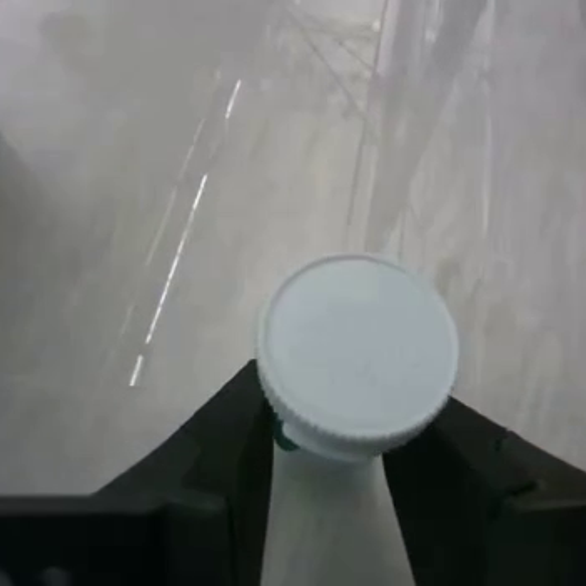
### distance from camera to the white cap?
7.6 centimeters

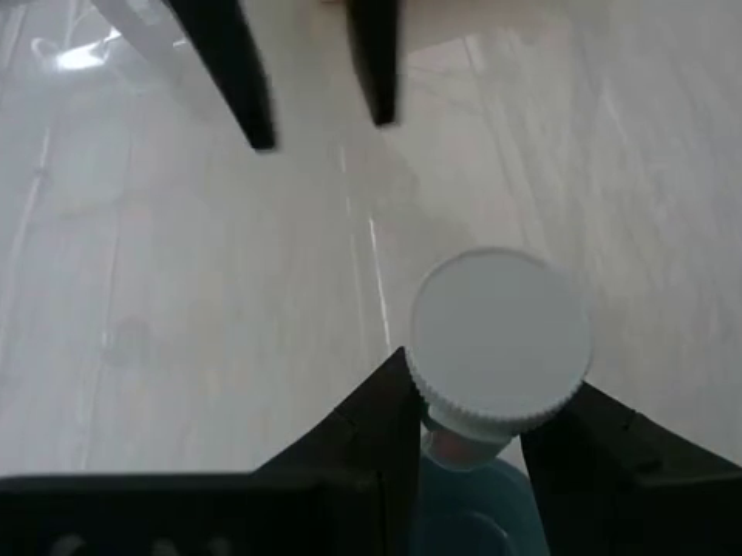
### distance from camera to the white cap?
7.6 centimeters

